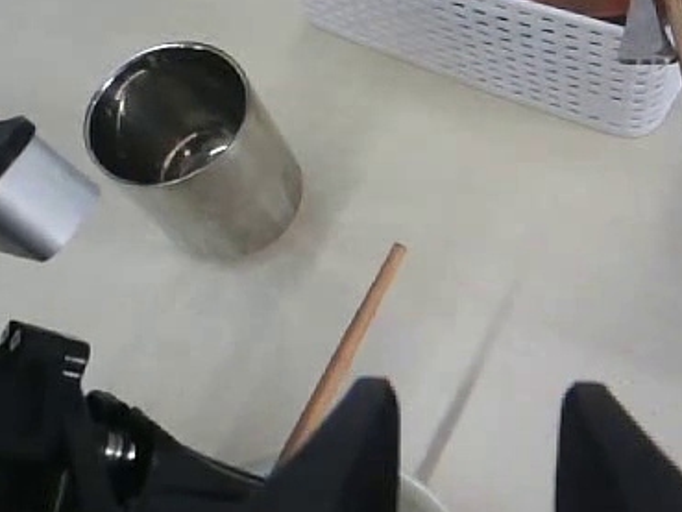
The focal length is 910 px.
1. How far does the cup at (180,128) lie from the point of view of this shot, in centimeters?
39.7 centimeters
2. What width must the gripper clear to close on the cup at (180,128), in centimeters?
6.2 centimeters
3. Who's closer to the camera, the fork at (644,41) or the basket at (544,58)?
The fork
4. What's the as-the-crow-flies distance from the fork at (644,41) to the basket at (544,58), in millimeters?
74 millimeters
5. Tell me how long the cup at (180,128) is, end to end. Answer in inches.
3.7 inches
